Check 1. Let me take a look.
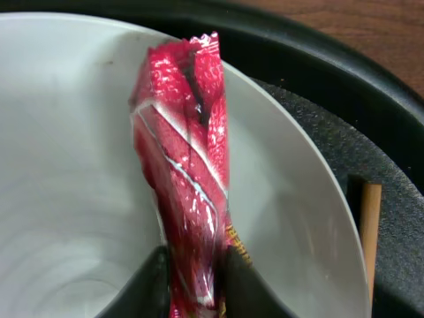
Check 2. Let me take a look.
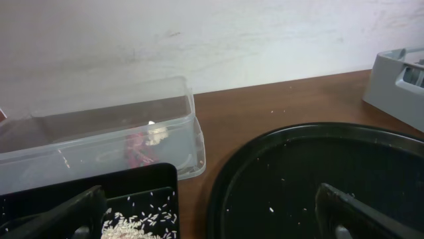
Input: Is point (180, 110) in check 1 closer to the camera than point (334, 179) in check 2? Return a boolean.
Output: True
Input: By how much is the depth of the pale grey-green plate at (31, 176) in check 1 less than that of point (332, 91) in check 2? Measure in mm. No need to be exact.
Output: 455
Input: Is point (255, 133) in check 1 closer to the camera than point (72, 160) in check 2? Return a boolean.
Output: True
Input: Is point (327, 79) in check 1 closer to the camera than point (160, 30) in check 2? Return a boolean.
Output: True
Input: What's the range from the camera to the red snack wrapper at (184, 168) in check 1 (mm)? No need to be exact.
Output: 78
